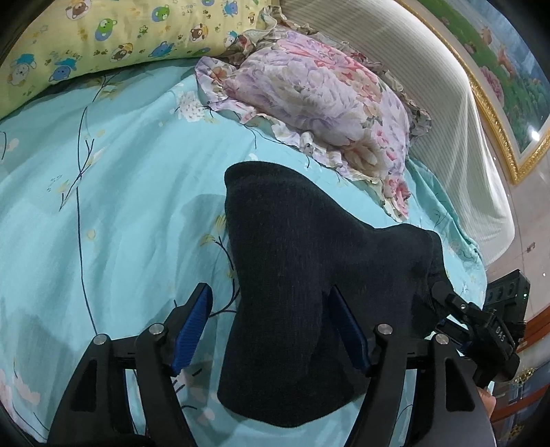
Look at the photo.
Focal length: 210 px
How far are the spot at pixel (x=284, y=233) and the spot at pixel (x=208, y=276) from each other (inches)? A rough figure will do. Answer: My estimate is 3 in.
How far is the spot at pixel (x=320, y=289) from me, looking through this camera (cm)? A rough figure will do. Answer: About 10 cm from the camera.
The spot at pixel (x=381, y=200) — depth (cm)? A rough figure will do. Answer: Around 34 cm.
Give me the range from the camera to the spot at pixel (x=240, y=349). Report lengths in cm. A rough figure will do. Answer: 9 cm, roughly.
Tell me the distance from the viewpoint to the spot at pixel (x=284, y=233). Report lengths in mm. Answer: About 109 mm from the camera.
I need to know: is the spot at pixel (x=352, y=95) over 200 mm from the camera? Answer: yes
